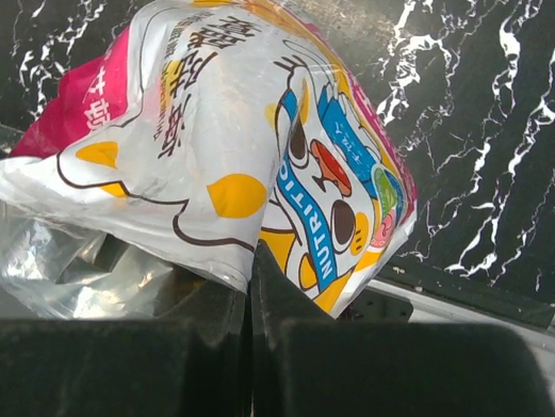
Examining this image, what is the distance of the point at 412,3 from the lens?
0.381m

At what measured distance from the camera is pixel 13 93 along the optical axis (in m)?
0.409

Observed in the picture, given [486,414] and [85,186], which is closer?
[486,414]

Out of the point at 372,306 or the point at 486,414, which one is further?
the point at 372,306

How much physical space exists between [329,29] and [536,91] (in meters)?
0.207

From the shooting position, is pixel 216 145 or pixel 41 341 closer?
pixel 41 341

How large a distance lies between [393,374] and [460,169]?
44.1cm

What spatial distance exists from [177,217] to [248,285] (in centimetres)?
3.2

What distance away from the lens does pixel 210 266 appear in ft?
0.359

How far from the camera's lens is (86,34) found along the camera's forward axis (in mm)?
389

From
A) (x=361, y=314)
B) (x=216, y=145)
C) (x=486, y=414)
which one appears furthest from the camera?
(x=361, y=314)

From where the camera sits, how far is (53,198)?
13.2cm

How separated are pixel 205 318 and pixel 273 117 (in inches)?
3.48

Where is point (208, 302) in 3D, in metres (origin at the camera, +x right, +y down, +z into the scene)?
(-0.015, 0.020, 0.089)

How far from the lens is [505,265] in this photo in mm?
468

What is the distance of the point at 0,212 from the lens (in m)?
0.145

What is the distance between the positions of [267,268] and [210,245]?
1.7cm

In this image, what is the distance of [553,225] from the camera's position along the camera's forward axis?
17.80 inches

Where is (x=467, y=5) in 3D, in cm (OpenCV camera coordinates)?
(17.3, -18.5, 38.1)

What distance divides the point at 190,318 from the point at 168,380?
50mm

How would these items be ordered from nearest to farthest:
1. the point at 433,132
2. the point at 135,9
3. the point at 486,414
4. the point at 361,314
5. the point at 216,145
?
1. the point at 486,414
2. the point at 216,145
3. the point at 135,9
4. the point at 433,132
5. the point at 361,314

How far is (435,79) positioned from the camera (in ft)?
1.323

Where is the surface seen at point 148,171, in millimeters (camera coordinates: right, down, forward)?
(-41, -12, 132)
